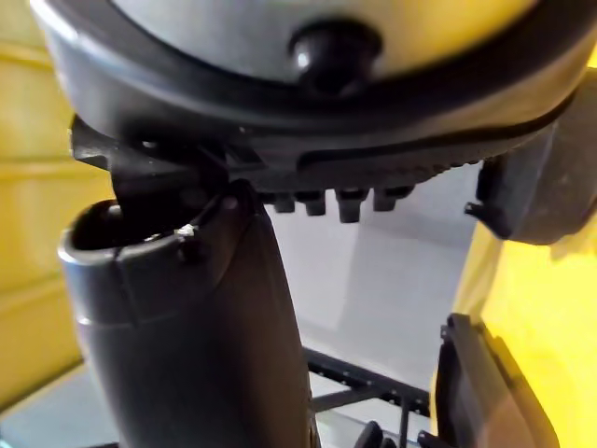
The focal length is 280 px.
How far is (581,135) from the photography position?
155 mm

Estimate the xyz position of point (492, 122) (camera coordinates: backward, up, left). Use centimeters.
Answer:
(-6.2, 2.3, -4.2)

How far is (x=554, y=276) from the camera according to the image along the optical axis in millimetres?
189

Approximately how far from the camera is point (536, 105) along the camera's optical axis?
62mm

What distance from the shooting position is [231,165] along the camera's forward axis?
7.6 centimetres

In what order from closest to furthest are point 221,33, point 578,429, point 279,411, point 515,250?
point 221,33 → point 279,411 → point 578,429 → point 515,250

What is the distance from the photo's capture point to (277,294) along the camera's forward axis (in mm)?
73

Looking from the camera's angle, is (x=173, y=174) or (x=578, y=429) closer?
(x=173, y=174)

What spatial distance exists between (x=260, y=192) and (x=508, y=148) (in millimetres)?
76

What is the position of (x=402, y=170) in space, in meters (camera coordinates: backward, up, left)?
(-0.079, 0.016, -0.028)

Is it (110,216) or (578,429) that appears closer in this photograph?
(110,216)

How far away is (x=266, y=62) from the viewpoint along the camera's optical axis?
50mm

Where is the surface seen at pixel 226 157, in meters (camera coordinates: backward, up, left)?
(-0.072, 0.018, 0.020)

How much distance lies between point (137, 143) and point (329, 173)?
0.048 metres

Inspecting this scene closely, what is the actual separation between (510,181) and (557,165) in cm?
3.1

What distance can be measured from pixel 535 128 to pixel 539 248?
199mm

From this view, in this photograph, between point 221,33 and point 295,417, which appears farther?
point 295,417

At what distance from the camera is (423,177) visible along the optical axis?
3.28 inches

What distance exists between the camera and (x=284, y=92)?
2.14 inches

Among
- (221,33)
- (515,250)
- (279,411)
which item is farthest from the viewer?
(515,250)

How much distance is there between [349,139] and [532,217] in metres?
0.177

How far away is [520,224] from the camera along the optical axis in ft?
0.594
